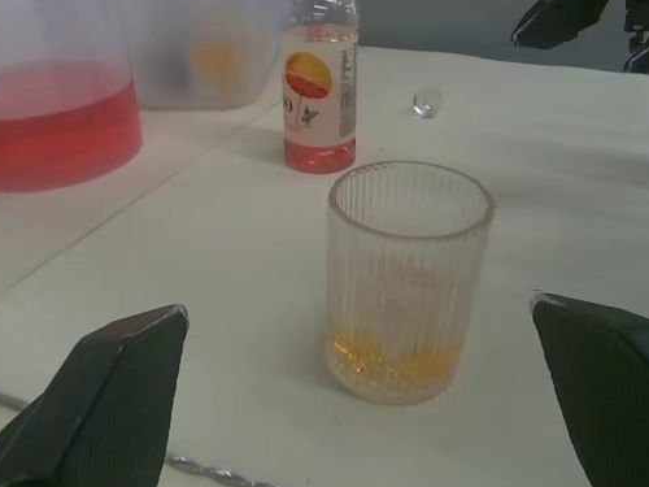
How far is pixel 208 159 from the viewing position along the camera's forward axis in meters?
0.473

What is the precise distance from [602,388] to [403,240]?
0.404 ft

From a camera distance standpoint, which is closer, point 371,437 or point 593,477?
point 593,477

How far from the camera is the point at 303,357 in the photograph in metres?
0.267

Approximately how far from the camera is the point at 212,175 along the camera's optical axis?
1.460 ft

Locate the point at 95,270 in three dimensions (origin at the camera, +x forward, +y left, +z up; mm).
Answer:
(336, 153, -18)

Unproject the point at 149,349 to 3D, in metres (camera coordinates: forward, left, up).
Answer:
(0.080, 0.028, -0.017)

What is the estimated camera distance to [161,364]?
8.5 centimetres

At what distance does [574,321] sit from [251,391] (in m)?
0.190

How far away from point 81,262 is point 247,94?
0.957 feet

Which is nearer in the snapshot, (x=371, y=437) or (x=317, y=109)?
(x=371, y=437)

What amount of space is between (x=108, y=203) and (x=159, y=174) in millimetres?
56

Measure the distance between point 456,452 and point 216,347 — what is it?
0.133m

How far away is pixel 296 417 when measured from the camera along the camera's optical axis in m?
0.236

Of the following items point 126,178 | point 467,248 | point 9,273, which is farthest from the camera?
point 126,178

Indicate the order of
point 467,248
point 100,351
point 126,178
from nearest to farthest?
1. point 100,351
2. point 467,248
3. point 126,178

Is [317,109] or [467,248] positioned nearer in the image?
[467,248]

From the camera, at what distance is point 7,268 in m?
0.342

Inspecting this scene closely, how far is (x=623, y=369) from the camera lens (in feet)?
0.237

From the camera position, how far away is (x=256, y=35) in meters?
0.532

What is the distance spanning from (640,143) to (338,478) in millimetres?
455

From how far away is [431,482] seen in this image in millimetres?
207

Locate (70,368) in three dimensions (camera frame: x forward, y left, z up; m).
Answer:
(0.069, 0.035, -0.017)
